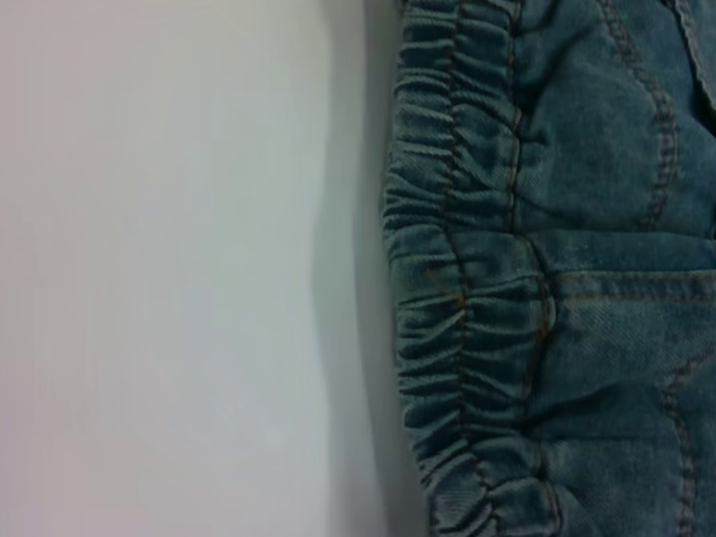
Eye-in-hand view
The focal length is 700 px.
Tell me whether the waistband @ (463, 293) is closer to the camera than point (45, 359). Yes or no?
no
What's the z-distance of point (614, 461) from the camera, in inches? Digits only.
8.3
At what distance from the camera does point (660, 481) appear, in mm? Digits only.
215
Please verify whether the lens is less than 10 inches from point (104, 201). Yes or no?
yes
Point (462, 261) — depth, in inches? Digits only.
8.5
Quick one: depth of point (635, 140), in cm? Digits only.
23.5
